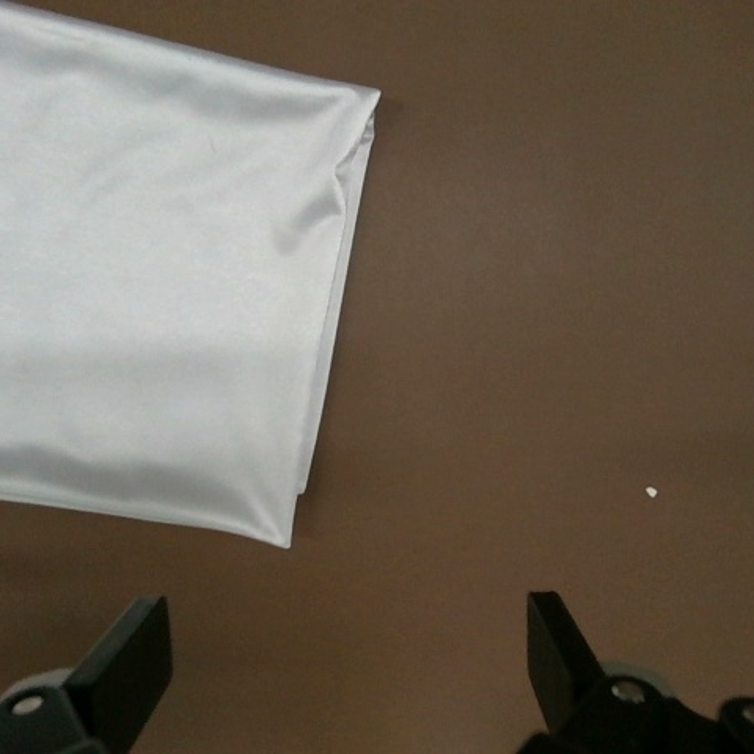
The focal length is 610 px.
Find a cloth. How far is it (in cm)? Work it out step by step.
Position in the image: (120, 208)
Endpoints: (58, 507), (133, 35)
Size in the image = sqrt((133 - 58)**2 + (507 - 35)**2) = 478 px
True size ~ 35.1 cm
Depth = focal length * true size / size in the image = 610 * 35.1 / 478 = 44.8 cm
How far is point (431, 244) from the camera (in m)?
0.473
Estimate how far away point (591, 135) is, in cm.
47.4
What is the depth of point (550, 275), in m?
0.486
